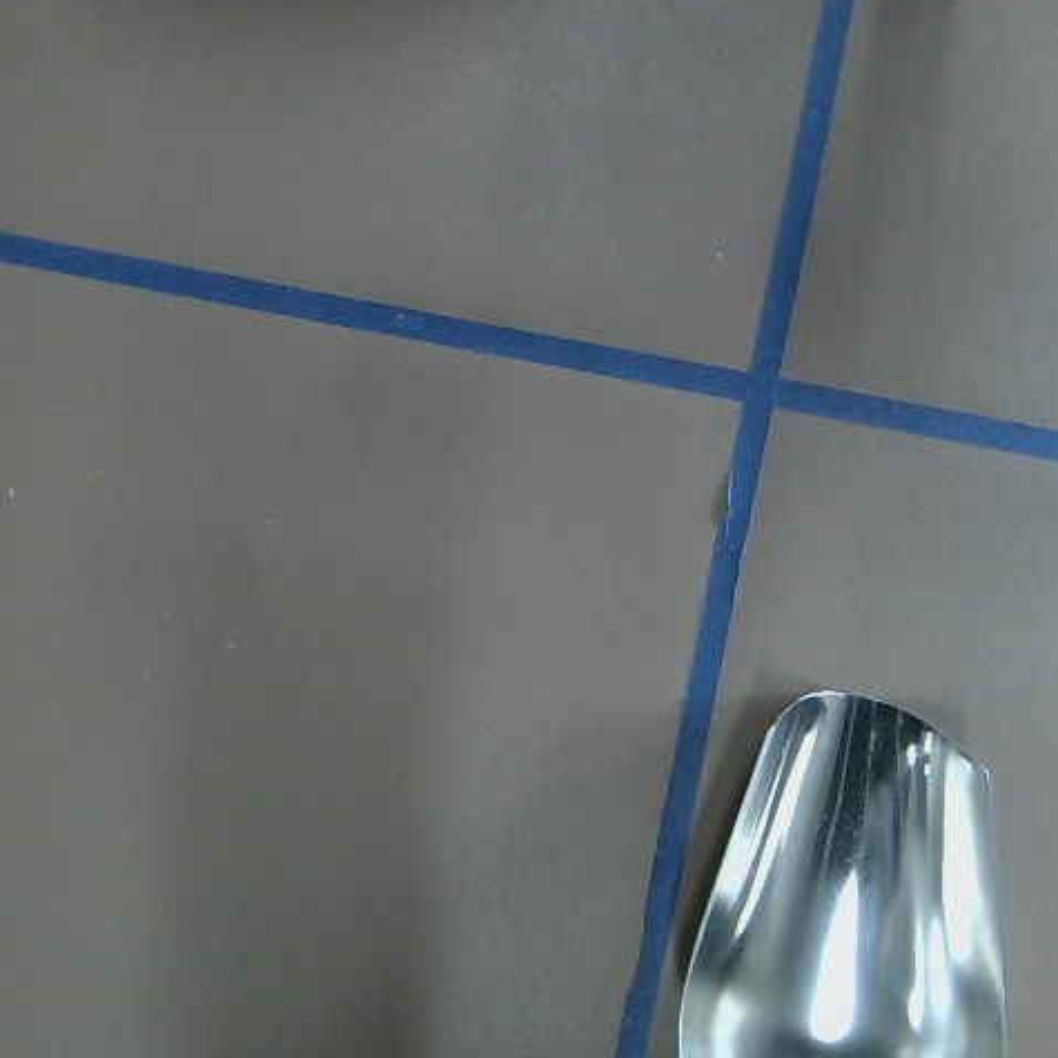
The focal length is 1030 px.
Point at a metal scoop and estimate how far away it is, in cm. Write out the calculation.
Position in the image: (849, 934)
Endpoints: (718, 875), (994, 875)
Size in pixels = 994 - 718 = 276 px
True size ~ 8.7 cm
Depth = focal length * true size / size in pixels = 1030 * 8.7 / 276 = 32.5 cm
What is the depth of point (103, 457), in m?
0.35
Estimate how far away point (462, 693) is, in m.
0.34
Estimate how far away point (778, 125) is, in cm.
34.3
